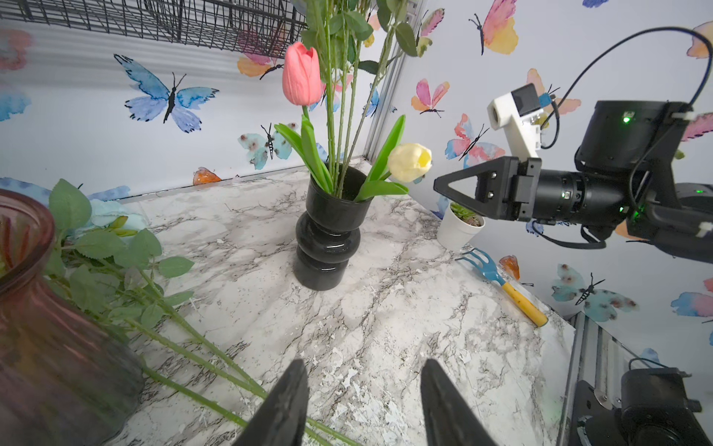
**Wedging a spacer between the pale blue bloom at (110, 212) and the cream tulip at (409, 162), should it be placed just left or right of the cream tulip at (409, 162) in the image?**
left

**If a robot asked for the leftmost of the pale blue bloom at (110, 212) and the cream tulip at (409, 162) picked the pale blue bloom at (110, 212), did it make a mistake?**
no

